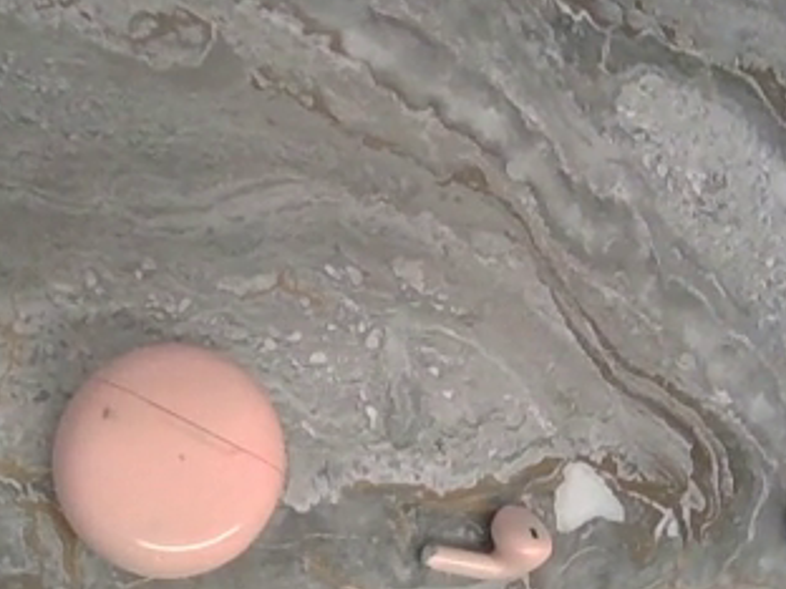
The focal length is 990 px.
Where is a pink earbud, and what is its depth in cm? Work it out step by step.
Position in the image: (520, 537)
Endpoints: (456, 573), (542, 526)
Size in pixels = √((542 - 456)² + (573 - 526)²) = 98 px
True size ≈ 2.5 cm
Depth = focal length · true size / size in pixels = 990 · 2.5 / 98 = 25.3 cm
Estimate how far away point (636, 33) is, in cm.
30.0
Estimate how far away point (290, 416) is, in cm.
23.8
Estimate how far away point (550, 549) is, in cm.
24.4
